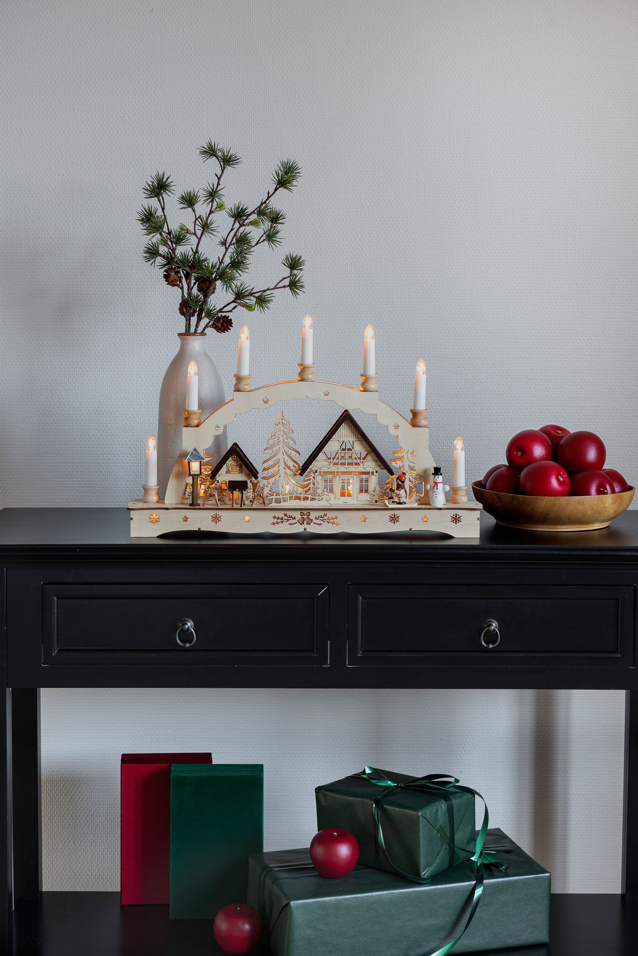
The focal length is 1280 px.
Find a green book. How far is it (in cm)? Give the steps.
Position in the image: (212, 834)
Endpoints: (199, 919), (226, 764)
Span in pixels = sqrt((226 - 199)**2 + (919 - 764)**2) = 157 px
Physical span ~ 21.2 cm
Distance = focal length * physical span / span in pixels = 1280 * 21.2 / 157 = 172.8 cm
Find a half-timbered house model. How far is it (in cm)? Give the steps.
Position in the image: (345, 465)
Endpoints: (340, 415), (350, 504)
Span in pixels = sqrt((350 - 340)**2 + (504 - 415)**2) = 90 px
Physical span ~ 11.5 cm
Distance = focal length * physical span / span in pixels = 1280 * 11.5 / 90 = 163.6 cm
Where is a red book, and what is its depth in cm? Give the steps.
Position in the image: (148, 824)
Endpoints: (141, 902), (156, 753)
Span in pixels = sqrt((156 - 141)**2 + (902 - 753)**2) = 150 px
Physical span ~ 20.7 cm
Distance = focal length * physical span / span in pixels = 1280 * 20.7 / 150 = 176.6 cm
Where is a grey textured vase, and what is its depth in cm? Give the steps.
Position in the image: (178, 403)
Endpoints: (163, 498), (201, 334)
Span in pixels = sqrt((201 - 163)**2 + (498 - 334)**2) = 168 px
Physical span ~ 23.1 cm
Distance = focal length * physical span / span in pixels = 1280 * 23.1 / 168 = 176.0 cm
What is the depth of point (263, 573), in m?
1.588
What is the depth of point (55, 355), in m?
1.950
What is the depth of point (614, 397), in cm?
198.2
